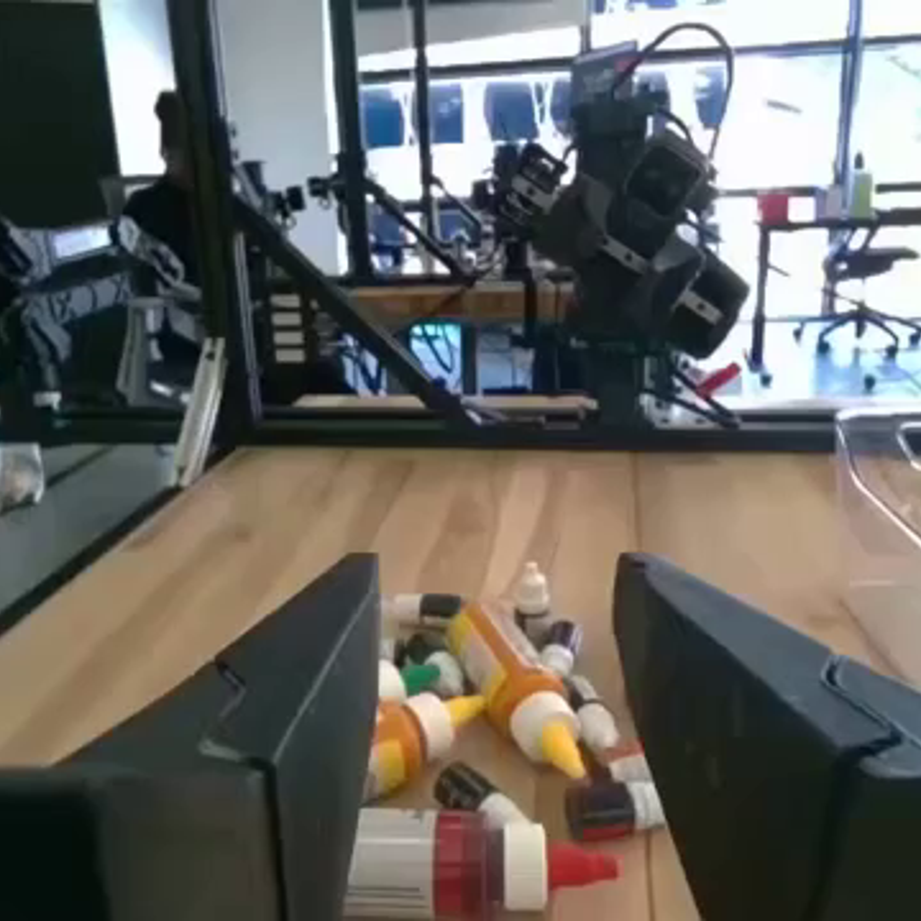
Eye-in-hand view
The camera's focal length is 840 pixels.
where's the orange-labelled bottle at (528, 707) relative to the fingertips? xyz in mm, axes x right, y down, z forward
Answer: 28, 88, 248
